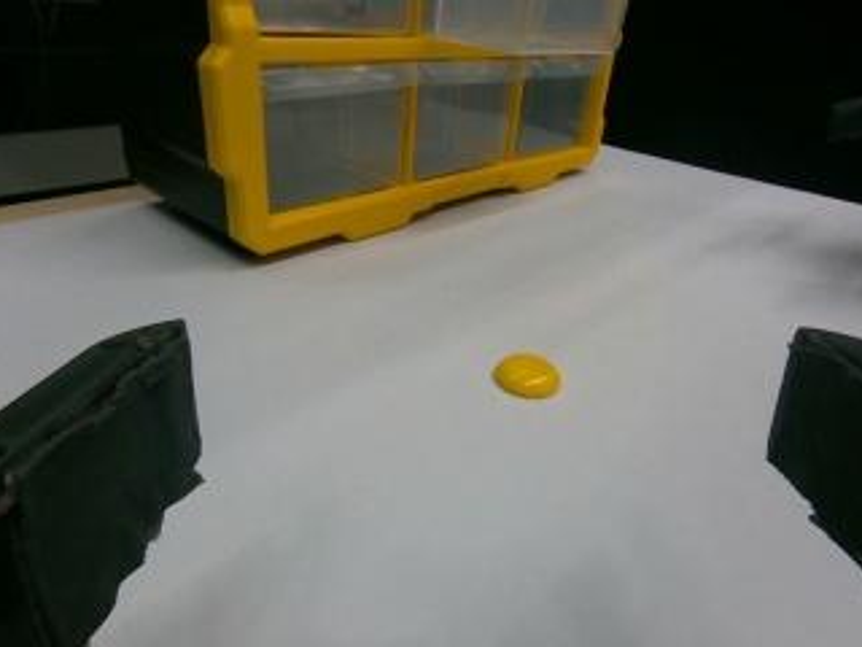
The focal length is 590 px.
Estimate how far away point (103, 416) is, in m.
0.069
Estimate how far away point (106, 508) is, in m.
0.069
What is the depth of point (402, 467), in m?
0.208
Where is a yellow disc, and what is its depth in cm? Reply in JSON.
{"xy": [526, 373], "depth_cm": 25.6}
